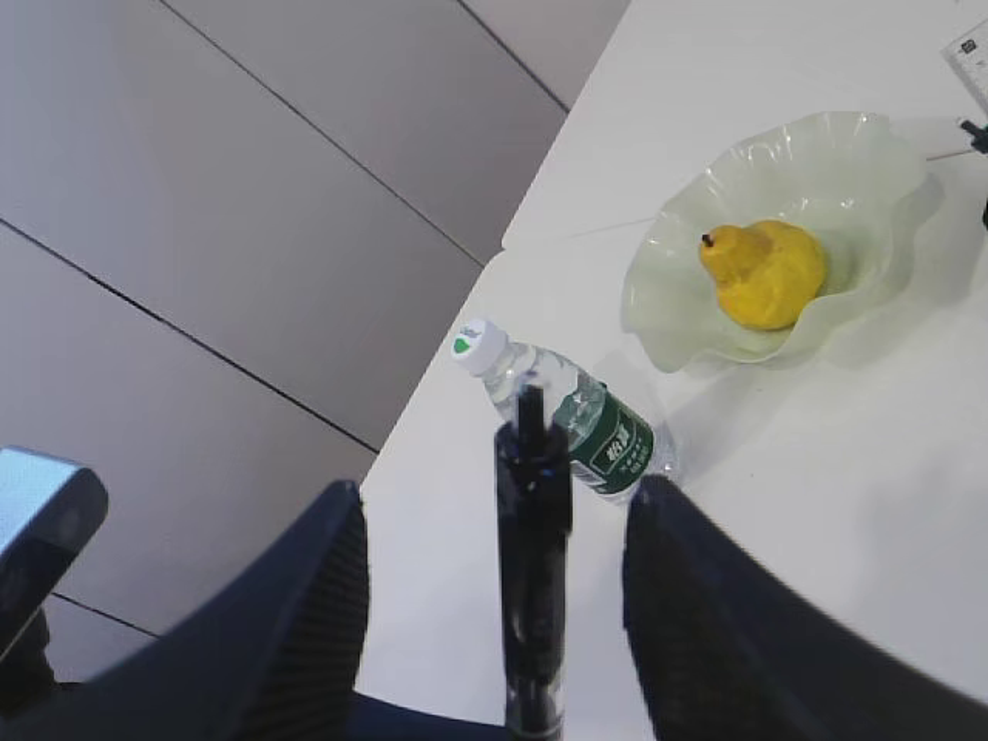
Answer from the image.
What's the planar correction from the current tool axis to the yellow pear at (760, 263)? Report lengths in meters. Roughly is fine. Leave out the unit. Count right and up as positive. 0.18, -0.08
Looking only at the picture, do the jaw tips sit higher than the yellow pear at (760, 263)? no
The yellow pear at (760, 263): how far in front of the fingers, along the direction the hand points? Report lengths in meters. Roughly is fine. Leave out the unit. 0.36
